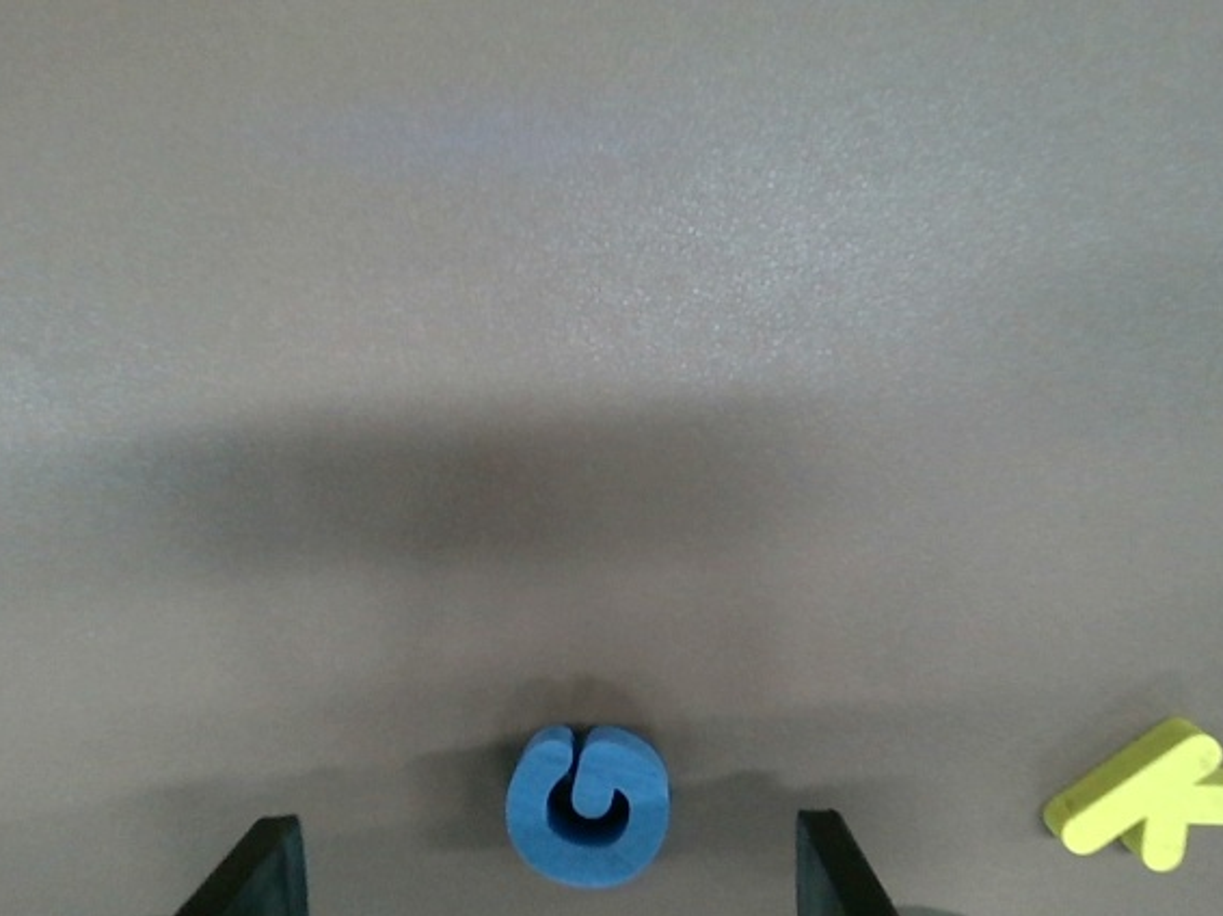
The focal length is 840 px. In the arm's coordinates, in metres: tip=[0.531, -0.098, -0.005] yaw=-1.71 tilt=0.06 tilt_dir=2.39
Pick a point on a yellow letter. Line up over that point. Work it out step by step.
Yellow letter: at (1161, 793)
Where the gripper would land: (552, 826)
Offset right in the picture ≈ 0.115 m
Offset up in the picture ≈ 0.009 m
Picture right, in the arm's axes = (cos(yaw), sin(yaw)) = (cos(-1.71), sin(-1.71)) = (-0.139, -0.990)
Picture up, in the arm's axes = (-sin(yaw), cos(yaw)) = (0.990, -0.139)
Move = offset right × picture right + offset up × picture up = 0.115 × (-0.139, -0.990) + 0.009 × (0.990, -0.139) = (-0.007, -0.115) m
Target = tip + move = (0.531, -0.098) + (-0.007, -0.115) = (0.524, -0.213) m
Distance to move = √((-0.007)² + (-0.115)²) = 0.115 m
Lined up before moving (within 0.02 m)? 0.115 ≥ 0.02, so no
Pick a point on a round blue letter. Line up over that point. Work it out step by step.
Round blue letter: at (584, 809)
Where the gripper would land: (552, 826)
Offset right in the picture ≈ 0.007 m
Offset up in the picture ≈ 0.006 m
Picture right, in the arm's axes = (cos(yaw), sin(yaw)) = (cos(-1.71), sin(-1.71)) = (-0.139, -0.990)
Picture up, in the arm's axes = (-sin(yaw), cos(yaw)) = (0.990, -0.139)
Move = offset right × picture right + offset up × picture up = 0.007 × (-0.139, -0.990) + 0.006 × (0.990, -0.139) = (0.005, -0.008) m
Target = tip + move = (0.531, -0.098) + (0.005, -0.008) = (0.536, -0.106) m
Distance to move = √(0.005² + (-0.008)²) = 0.009 m
Lined up before moving (within 0.02 m)? 0.009 < 0.02, so yes
